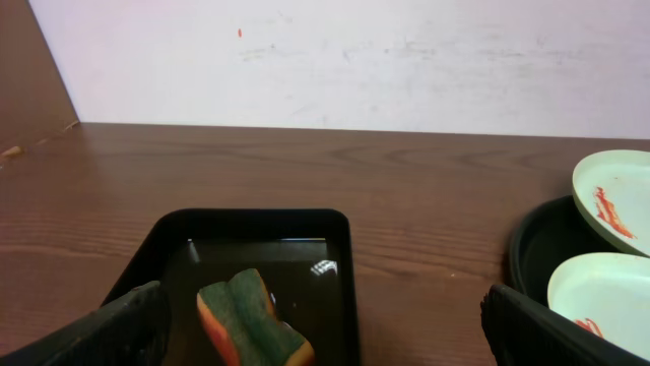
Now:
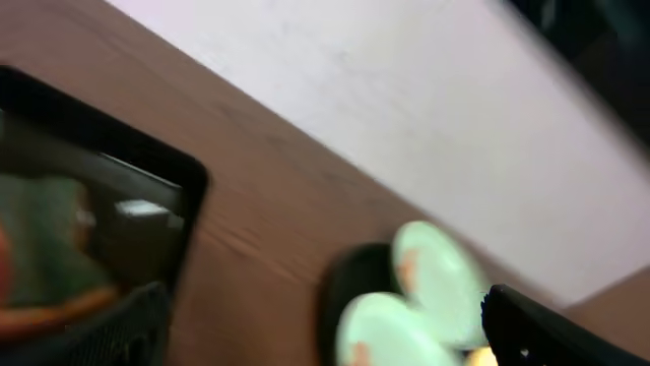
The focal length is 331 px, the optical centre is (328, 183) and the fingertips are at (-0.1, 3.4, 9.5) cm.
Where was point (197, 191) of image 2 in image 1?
[343, 234]
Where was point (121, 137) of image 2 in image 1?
[270, 222]
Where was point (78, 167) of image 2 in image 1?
[253, 257]
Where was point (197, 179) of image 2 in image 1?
[338, 225]
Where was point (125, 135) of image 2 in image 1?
[271, 219]
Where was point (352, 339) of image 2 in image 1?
[569, 318]
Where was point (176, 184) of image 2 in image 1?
[319, 238]
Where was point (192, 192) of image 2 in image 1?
[336, 238]
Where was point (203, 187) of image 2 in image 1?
[347, 228]
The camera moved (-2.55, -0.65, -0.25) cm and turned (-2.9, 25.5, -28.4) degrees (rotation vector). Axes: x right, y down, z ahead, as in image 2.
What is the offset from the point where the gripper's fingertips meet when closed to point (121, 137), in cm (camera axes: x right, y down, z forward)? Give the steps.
Same point in image 1: (270, 222)
Lens distortion: small
With the camera's turn undone = (270, 222) rotated by (2.9, -25.5, 28.4) degrees = (89, 131)
Disparity in x = 89 - 121 = -32 px
Pixels from centre = 89 - 328 = -239 px
Depth = (focal length · move right - pixels from centre · move ahead) / disparity = (331 · (-2.55) - (-239) · (-0.25)) / (-32) = (-844.05 - 59.75) / (-32) = -903.8 / (-32) = 28.2 cm
Right of the camera ≈ -17.8 cm
Down from the camera ≈ -3.9 cm
Offset = (right, down, depth) - fingertips = (-17.8, -3.9, 28.2) - (-0.1, 3.4, 9.5) = (-17.7, -7.3, 18.7) cm
Would closing now pinch that exact spot? no
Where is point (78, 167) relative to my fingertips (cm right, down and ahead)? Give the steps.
Same point in image 1: (253, 257)
Lens distortion: small
With the camera's turn undone = (253, 257) rotated by (2.9, -25.5, 28.4) degrees = (43, 159)
Disparity in x = 43 - 78 = -35 px
Pixels from centre = 43 - 328 = -285 px
Depth = (focal length · move right - pixels from centre · move ahead) / disparity = (331 · (-2.55) - (-285) · (-0.25)) / (-35) = (-844.05 - 71.25) / (-35) = -915.3 / (-35) = 26.2 cm
Right of the camera ≈ -20.1 cm
Down from the camera ≈ -1.3 cm
Offset = (right, down, depth) - fingertips = (-20.1, -1.3, 26.2) - (-0.1, 3.4, 9.5) = (-20.0, -4.7, 16.7) cm
Would closing now pinch that exact spot? no
